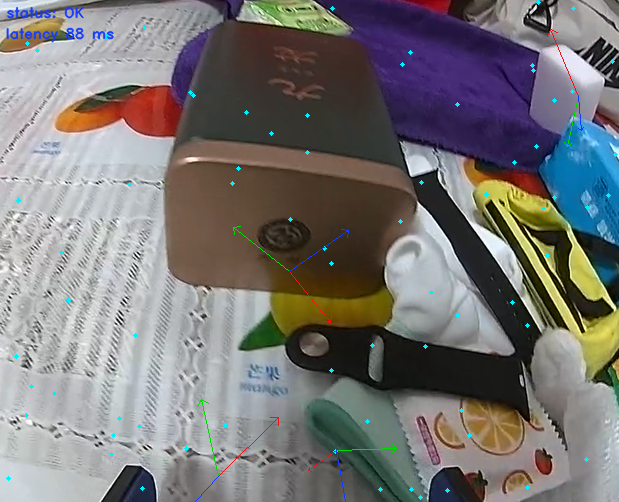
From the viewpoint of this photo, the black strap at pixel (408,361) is 6.0 in away.
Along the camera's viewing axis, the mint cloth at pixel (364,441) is 5.1 in out.
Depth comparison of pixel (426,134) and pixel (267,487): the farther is pixel (426,134).
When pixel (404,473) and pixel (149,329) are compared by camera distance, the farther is pixel (149,329).
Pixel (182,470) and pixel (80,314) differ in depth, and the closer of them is pixel (182,470).
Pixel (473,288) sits 7.2 in from the camera.
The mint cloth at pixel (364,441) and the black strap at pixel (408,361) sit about 1.4 in from each other.
